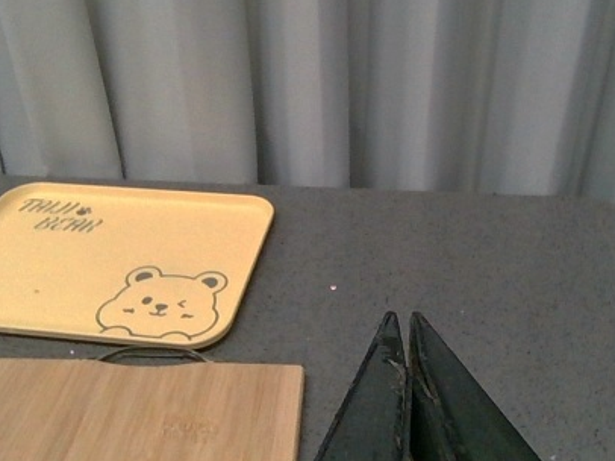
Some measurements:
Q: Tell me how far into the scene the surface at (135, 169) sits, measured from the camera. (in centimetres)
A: Maybe 73.2 centimetres.
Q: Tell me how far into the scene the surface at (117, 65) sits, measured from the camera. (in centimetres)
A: Maybe 66.0 centimetres.
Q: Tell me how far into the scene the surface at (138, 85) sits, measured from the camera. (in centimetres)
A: Maybe 66.5 centimetres.
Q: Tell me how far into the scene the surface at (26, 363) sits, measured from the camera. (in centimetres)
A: Maybe 46.7 centimetres.
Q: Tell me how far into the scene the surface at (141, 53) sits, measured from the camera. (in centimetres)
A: Maybe 64.1 centimetres.
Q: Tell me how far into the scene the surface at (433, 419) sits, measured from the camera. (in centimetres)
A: Maybe 7.7 centimetres.
